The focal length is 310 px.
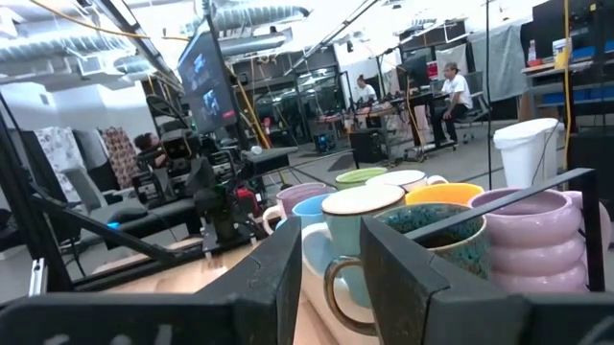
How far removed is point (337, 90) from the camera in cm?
524.4

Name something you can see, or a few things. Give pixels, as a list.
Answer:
- mugs [422,224]

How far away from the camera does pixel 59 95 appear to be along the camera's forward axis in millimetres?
4415

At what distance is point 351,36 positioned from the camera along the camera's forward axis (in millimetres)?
5203

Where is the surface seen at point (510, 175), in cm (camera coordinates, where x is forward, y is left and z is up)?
(235.1, -156.3, -0.7)

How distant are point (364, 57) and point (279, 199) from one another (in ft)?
17.07

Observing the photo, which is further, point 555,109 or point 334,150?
point 334,150

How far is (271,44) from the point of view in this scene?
5.20m

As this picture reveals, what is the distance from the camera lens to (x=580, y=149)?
6.040 ft

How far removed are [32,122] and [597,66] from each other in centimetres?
638.2

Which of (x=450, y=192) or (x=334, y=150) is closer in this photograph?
(x=450, y=192)

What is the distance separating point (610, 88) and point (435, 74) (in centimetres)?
220.4

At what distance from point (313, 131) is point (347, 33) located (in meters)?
1.75

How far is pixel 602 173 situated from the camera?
1796 mm

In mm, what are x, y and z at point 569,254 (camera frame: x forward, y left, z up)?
(242, -207, -62)

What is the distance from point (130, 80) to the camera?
4761mm

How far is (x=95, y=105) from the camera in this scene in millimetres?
4588

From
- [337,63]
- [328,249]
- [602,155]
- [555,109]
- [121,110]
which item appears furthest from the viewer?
[337,63]
